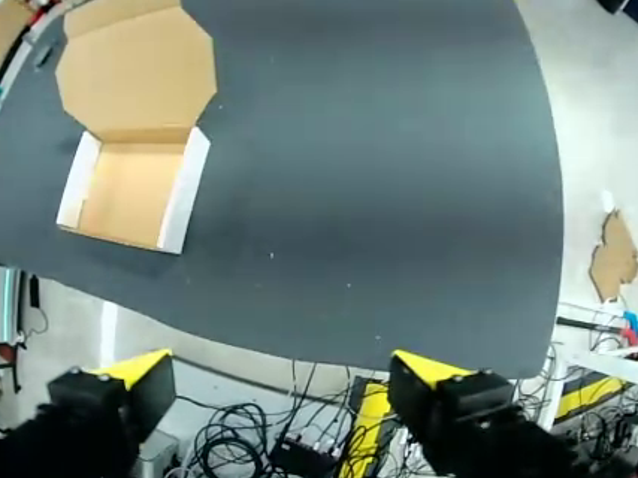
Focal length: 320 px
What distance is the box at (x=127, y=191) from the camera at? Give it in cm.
about 36 cm

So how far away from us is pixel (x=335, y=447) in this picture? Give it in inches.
about 35 in

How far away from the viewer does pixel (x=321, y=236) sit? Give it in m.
about 0.33 m

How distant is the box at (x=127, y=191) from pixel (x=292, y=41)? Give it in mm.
about 309 mm

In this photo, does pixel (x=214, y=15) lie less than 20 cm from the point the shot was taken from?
no

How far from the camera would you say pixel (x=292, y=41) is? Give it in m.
about 0.38 m

